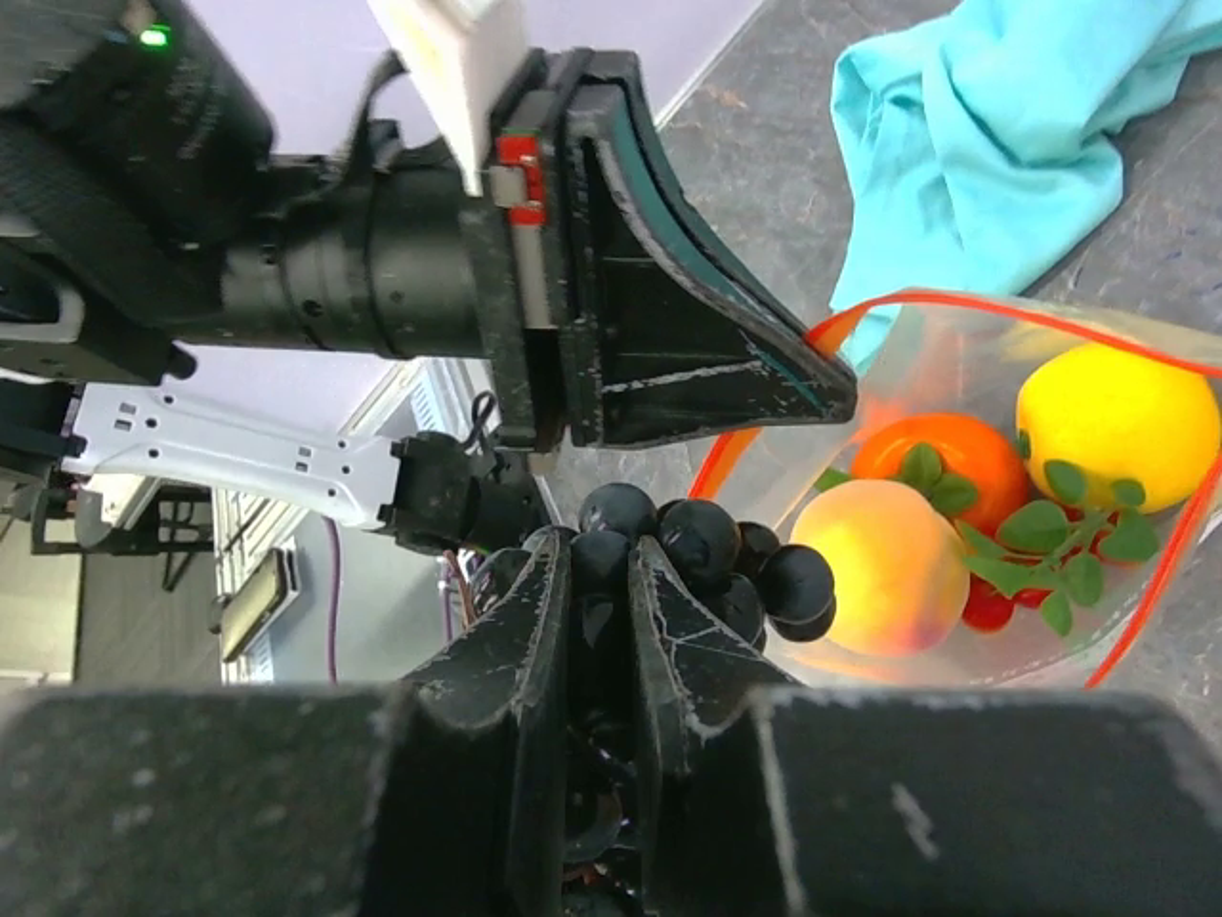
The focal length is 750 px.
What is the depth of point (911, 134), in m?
0.449
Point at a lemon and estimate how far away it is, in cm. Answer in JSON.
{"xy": [1114, 411], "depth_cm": 31.3}
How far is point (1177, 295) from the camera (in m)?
0.374
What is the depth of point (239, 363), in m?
0.791
